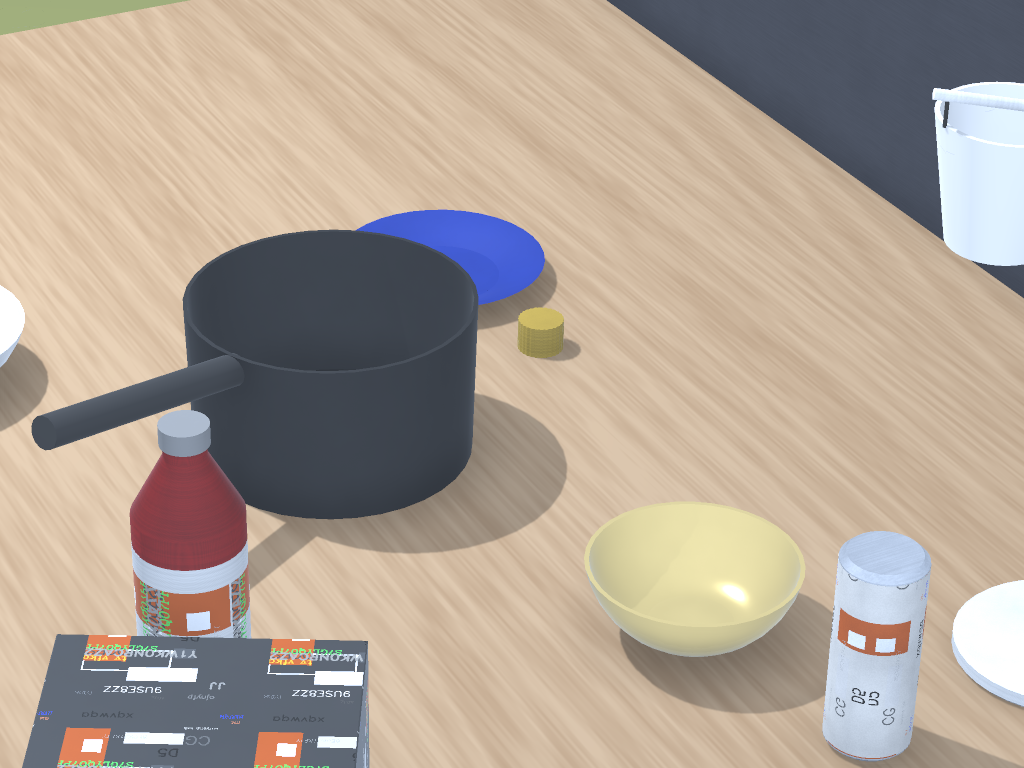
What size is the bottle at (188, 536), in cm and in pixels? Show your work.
Physical size: about 13.4 cm
Opposite edges: (184, 410), (192, 636)
Size in pixels = sqrt((192 - 184)^2 + (636 - 410)^2) = 226 px
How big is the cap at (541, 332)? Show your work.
Physical size: about 3.9 cm
Opposite edges: (541, 307), (541, 357)
Size in pixels = 357 - 307 = 50 px
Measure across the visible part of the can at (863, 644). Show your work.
Physical size: about 5.3 cm
Opposite edges: (830, 641), (921, 650)
Size in pixels = sqrt((921 - 830)^2 + (650 - 641)^2) = 91 px
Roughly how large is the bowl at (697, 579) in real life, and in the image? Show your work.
Physical size: about 13.5 cm
Opposite edges: (588, 579), (803, 579)
Size in pixels = 803 - 588 = 215 px
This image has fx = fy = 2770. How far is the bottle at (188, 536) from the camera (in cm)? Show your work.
Depth = focal length * physical size / size in pixels = 2770 * 13.4 / 226 = 164.2 cm
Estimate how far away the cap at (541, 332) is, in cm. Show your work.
Depth = focal length * physical size / size in pixels = 2770 * 3.9 / 50 = 216.1 cm
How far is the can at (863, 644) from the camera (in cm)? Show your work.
Depth = focal length * physical size / size in pixels = 2770 * 5.3 / 91 = 161.3 cm
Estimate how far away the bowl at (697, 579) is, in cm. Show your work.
Depth = focal length * physical size / size in pixels = 2770 * 13.5 / 215 = 173.9 cm
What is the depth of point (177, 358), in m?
2.029
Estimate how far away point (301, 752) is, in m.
1.488
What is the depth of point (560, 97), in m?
2.428
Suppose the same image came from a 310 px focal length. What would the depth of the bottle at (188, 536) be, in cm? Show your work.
Depth = focal length * physical size / size in pixels = 310 * 13.4 / 226 = 18.4 cm
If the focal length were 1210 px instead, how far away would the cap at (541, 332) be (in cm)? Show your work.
Depth = focal length * physical size / size in pixels = 1210 * 3.9 / 50 = 94.4 cm
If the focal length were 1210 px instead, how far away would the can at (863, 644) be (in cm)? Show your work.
Depth = focal length * physical size / size in pixels = 1210 * 5.3 / 91 = 70.5 cm
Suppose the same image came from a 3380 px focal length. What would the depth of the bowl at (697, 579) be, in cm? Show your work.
Depth = focal length * physical size / size in pixels = 3380 * 13.5 / 215 = 212.2 cm
